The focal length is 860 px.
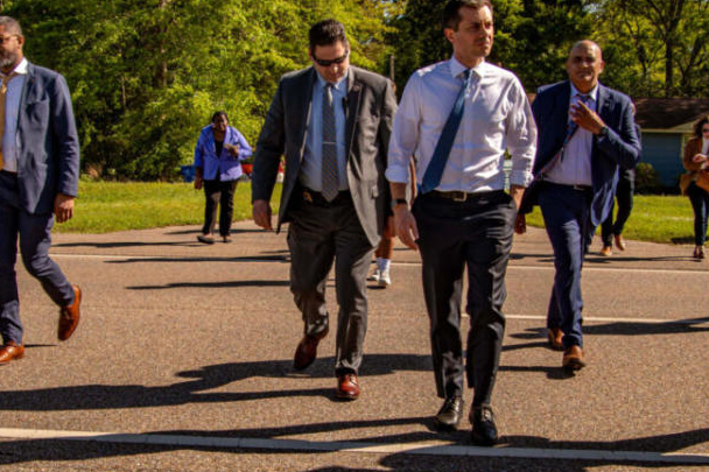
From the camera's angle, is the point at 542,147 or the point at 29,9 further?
the point at 29,9

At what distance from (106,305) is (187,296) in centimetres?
78

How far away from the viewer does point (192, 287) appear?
328 inches

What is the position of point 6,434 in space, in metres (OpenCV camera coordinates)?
(-1.61, 0.92, 4.04)

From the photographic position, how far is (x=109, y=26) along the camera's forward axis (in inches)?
1146

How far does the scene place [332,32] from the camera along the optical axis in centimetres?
461

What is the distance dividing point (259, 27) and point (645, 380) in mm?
27571

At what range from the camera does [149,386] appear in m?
4.90

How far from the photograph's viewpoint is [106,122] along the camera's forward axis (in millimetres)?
36531

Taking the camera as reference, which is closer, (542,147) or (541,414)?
(541,414)

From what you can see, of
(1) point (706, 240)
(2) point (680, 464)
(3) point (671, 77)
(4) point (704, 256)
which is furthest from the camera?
(3) point (671, 77)

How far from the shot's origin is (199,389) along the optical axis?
4842mm

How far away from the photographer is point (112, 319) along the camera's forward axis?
6721mm

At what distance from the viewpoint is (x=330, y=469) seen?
11.9ft

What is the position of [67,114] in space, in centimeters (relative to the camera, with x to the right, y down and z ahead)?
(-181, -77, 546)

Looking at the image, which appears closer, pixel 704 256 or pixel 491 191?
pixel 491 191

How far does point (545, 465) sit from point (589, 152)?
2.39 meters

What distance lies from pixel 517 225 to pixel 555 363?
1.06 meters

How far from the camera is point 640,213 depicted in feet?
67.0

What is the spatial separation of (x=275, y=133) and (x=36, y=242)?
1.72 metres

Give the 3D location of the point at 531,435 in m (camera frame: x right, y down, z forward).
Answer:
(0.84, 0.95, 4.11)

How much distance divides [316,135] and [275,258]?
5923 millimetres

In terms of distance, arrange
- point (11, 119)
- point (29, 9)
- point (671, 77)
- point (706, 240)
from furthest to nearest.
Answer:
point (671, 77)
point (29, 9)
point (706, 240)
point (11, 119)
